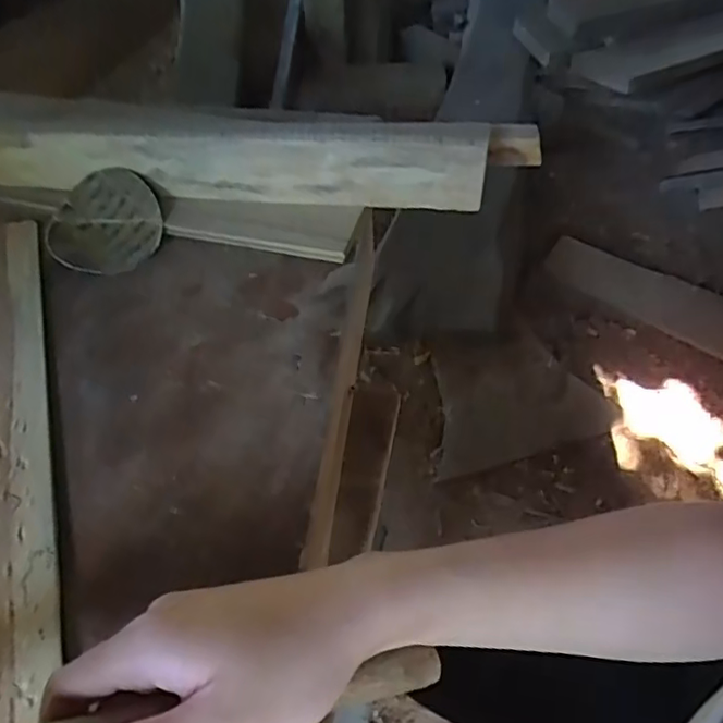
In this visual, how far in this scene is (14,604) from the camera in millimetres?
330

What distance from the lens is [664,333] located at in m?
1.298

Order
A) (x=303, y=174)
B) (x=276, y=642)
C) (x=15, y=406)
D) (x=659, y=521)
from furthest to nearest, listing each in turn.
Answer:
(x=303, y=174) → (x=15, y=406) → (x=659, y=521) → (x=276, y=642)

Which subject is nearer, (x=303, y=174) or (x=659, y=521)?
(x=659, y=521)

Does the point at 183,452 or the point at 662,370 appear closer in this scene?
the point at 183,452

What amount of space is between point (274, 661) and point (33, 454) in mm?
220

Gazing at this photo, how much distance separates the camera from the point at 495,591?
0.303 meters

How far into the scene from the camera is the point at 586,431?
4.256 feet

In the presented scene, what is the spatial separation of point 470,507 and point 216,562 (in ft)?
2.769

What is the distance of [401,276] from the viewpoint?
4.740 feet

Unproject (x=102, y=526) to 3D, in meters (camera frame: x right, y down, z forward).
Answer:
(-0.148, 0.094, 0.363)

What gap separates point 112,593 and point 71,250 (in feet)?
0.920

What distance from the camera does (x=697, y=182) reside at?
4.625 feet

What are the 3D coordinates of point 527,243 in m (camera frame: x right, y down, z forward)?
(0.384, -0.273, 1.471)

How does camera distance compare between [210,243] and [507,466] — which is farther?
[507,466]

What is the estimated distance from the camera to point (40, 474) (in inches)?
14.92

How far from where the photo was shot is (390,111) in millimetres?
2135

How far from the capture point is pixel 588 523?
0.355 metres

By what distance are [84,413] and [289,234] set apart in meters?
0.193

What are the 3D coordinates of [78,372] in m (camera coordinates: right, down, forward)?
(-0.191, 0.008, 0.430)

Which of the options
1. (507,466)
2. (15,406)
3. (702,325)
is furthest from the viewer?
(702,325)

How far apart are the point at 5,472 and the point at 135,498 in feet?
0.267

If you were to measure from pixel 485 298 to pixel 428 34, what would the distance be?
0.711 metres
